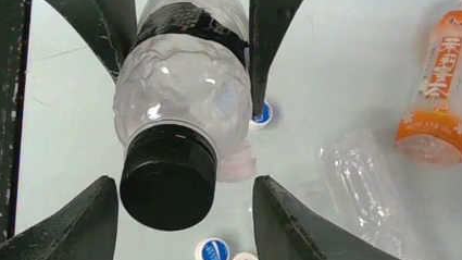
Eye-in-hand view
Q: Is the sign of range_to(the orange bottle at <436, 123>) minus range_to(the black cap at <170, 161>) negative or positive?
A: Positive.
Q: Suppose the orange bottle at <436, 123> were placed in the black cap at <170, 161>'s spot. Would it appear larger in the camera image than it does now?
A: Yes.
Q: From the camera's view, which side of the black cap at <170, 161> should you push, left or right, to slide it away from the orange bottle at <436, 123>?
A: Right.
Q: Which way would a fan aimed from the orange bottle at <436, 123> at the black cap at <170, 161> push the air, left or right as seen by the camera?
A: Left.
